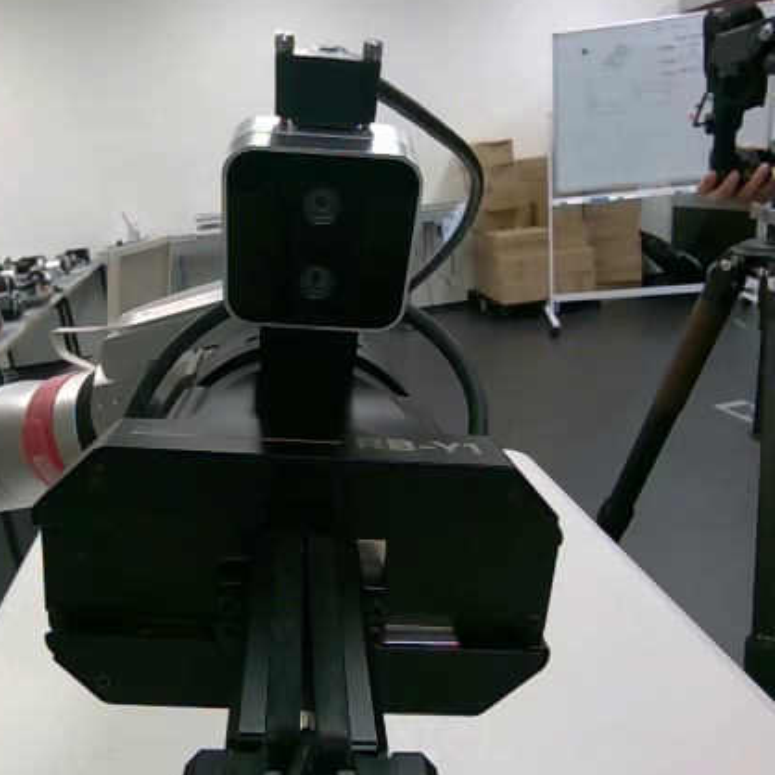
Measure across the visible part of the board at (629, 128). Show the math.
Physical size: about 89.9 cm
Edges: (624, 24), (632, 189)
Size in the image = sqrt((632 - 624)^2 + (189 - 24)^2) = 165 px
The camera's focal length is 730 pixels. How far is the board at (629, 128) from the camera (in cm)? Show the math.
Distance from the camera = focal length * physical size / size in the image = 730 * 89.9 / 165 = 397.7 cm
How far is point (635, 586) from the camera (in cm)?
76.0
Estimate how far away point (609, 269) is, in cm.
492.9
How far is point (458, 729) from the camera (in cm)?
60.2
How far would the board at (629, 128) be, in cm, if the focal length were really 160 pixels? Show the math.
Distance from the camera = focal length * physical size / size in the image = 160 * 89.9 / 165 = 87.2 cm
